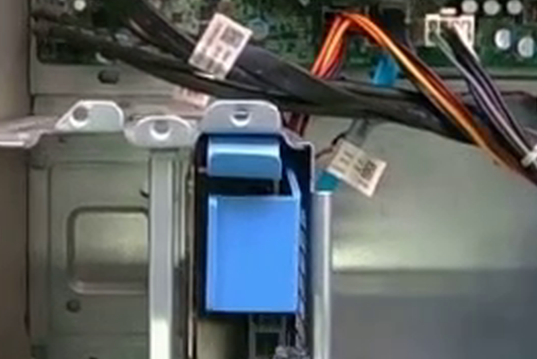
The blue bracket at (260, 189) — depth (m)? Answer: roughly 0.185 meters
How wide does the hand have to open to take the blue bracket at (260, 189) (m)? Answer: roughly 0.022 meters
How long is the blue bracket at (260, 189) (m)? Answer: roughly 0.040 meters
